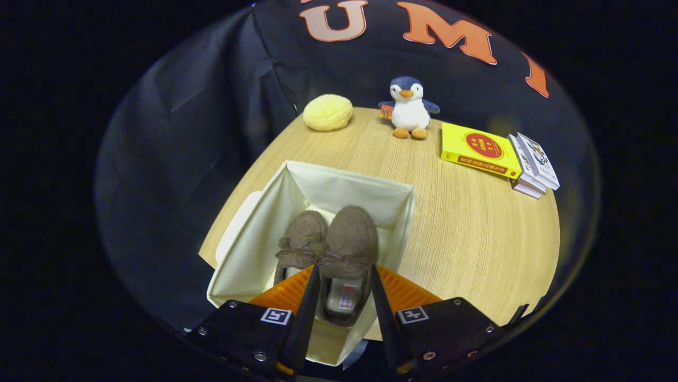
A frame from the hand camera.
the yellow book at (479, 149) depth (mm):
387
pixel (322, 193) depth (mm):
312
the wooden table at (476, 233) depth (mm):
310
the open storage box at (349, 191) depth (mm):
271
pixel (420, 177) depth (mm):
424
